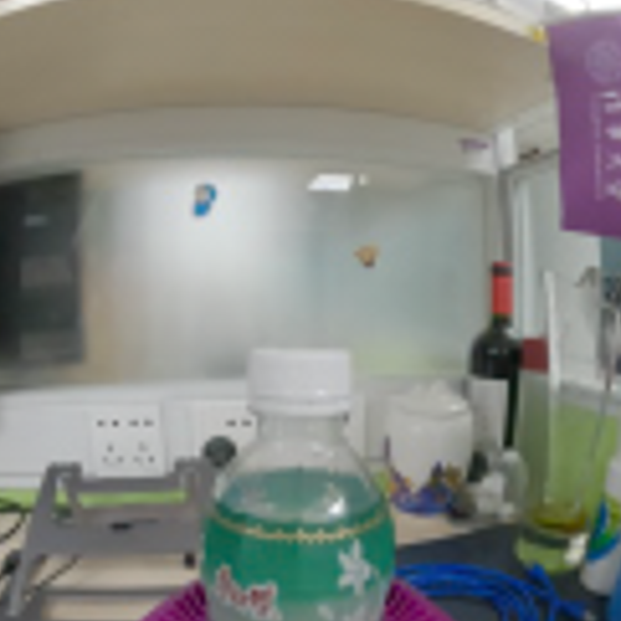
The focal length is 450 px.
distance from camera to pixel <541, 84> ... 38 centimetres
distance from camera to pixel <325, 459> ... 11 centimetres
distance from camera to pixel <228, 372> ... 50 centimetres
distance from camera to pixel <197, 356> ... 50 centimetres
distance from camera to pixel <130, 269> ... 48 centimetres
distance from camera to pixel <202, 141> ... 48 centimetres
